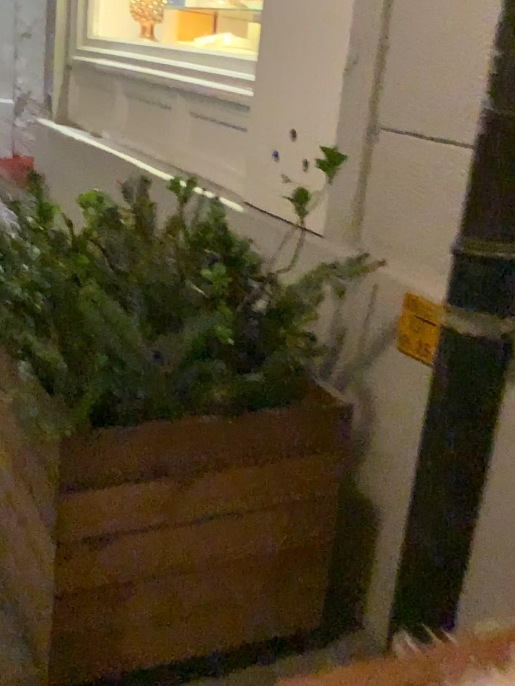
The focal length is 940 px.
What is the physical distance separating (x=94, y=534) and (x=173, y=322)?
0.38 metres

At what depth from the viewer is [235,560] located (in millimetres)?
1659

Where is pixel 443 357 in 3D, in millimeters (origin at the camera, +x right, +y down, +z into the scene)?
(298, 24, 1501)

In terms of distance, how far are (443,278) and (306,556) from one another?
0.57m

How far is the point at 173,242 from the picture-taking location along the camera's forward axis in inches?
67.3

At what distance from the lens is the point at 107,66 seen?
325 cm

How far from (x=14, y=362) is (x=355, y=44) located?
0.94 meters

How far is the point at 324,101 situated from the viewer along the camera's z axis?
2027 mm

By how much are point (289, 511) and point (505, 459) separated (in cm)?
40

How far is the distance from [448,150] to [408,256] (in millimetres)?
210

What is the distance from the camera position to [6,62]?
14.9ft

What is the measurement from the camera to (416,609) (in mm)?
1617

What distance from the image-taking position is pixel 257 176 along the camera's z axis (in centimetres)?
231

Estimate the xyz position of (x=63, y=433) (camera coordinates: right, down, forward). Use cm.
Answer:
(-29, 13, 140)

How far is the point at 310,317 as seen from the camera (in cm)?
180

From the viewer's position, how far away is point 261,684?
1723 mm

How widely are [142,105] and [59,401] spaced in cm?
185

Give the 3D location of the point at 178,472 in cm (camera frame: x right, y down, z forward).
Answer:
(-13, 21, 153)
